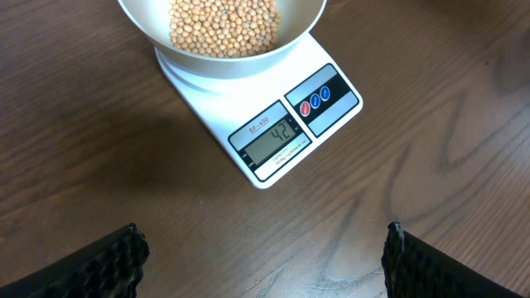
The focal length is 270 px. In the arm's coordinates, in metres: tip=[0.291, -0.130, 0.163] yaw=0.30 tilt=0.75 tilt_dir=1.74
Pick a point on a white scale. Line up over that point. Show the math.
White scale: at (271, 112)
Going straight down, the gripper lands at: (244, 232)
Gap right in the image ~ 0.022 m
Gap up in the image ~ 0.117 m
Image right, in the arm's axes = (cos(yaw), sin(yaw)) = (cos(0.30), sin(0.30)) = (0.955, 0.296)
Image up, in the arm's axes = (-sin(yaw), cos(yaw)) = (-0.296, 0.955)
Move = gap right * image right + gap up * image up = 0.022 * (0.955, 0.296) + 0.117 * (-0.296, 0.955) = (-0.014, 0.118) m
Goal = tip + move = (0.291, -0.130) + (-0.014, 0.118) = (0.277, -0.012) m
Distance to move = sqrt((-0.014)**2 + 0.118**2) = 0.119 m
Already lined up (within 0.02 m)? 0.119 >= 0.02, so no
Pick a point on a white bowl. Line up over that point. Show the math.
White bowl: at (147, 13)
Going straight down, the gripper lands at: (244, 232)
Gap right in the image ~ -0.097 m
Gap up in the image ~ 0.192 m
Image right, in the arm's axes = (cos(yaw), sin(yaw)) = (cos(0.30), sin(0.30)) = (0.955, 0.296)
Image up, in the arm's axes = (-sin(yaw), cos(yaw)) = (-0.296, 0.955)
Move = gap right * image right + gap up * image up = -0.097 * (0.955, 0.296) + 0.192 * (-0.296, 0.955) = (-0.149, 0.155) m
Goal = tip + move = (0.291, -0.130) + (-0.149, 0.155) = (0.142, 0.025) m
Distance to move = sqrt((-0.149)**2 + 0.155**2) = 0.215 m
Already lined up (within 0.02 m)? 0.215 >= 0.02, so no
